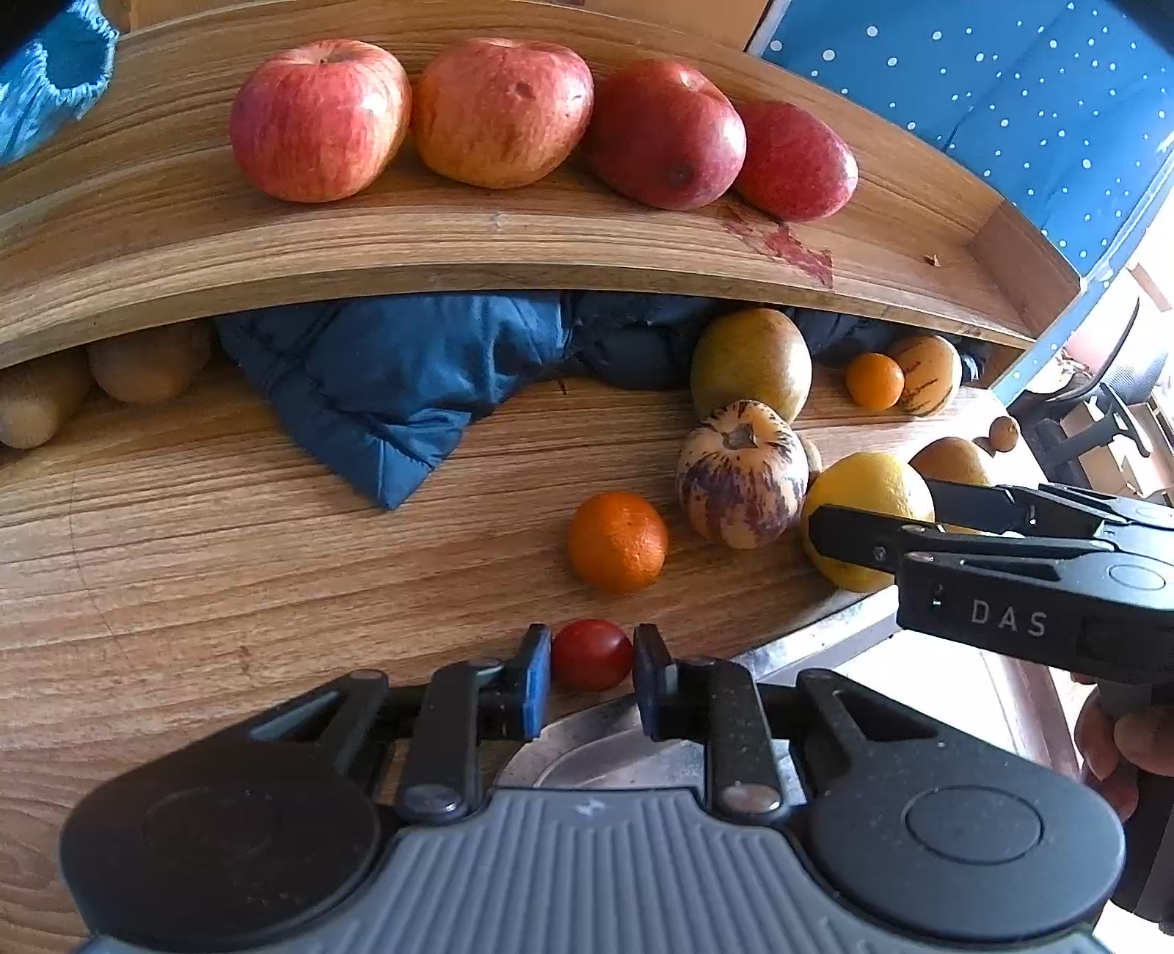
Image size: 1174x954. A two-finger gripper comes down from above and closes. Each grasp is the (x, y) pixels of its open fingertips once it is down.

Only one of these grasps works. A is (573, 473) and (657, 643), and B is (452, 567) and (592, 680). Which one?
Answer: A

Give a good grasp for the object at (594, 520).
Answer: [[543, 505], [674, 602]]

